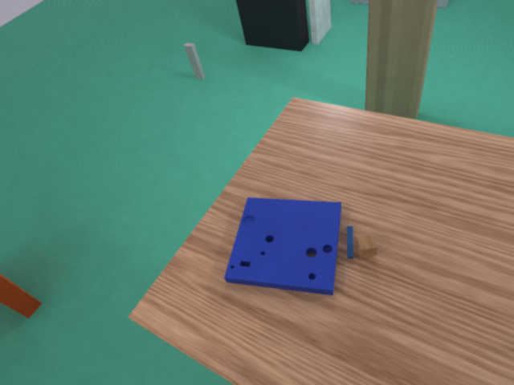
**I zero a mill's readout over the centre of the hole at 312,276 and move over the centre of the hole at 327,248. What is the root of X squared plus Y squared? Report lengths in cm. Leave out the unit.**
7

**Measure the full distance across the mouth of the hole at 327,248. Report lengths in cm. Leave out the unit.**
2

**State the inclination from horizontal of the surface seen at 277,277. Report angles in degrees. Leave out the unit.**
0

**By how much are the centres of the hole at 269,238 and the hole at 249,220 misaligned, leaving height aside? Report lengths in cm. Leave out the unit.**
7

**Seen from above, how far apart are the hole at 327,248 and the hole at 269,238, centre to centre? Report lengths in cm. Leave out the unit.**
12

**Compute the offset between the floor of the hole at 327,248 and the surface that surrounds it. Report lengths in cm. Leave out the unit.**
1

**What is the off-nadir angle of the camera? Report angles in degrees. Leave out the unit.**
41

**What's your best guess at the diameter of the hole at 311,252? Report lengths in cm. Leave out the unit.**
2

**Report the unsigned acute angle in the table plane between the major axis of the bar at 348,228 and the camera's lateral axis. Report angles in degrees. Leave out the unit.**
82

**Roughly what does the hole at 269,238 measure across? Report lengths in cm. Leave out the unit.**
2

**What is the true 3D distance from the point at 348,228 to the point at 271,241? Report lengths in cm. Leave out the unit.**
16

